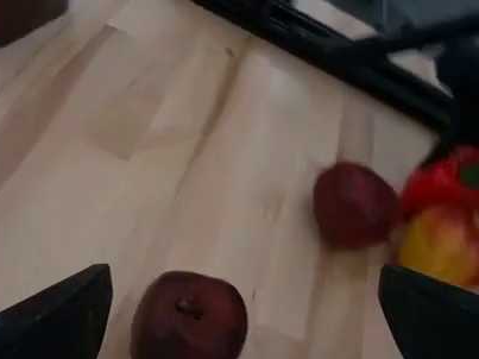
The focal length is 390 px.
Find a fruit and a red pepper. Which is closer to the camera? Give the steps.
Fruit: pixel (190, 316), depth ~ 19.4 cm
Red pepper: pixel (459, 182), depth ~ 31.9 cm
Depths: 19.4 < 31.9
Answer: fruit
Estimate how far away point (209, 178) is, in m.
0.336
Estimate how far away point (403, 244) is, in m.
0.351
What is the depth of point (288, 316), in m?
0.294
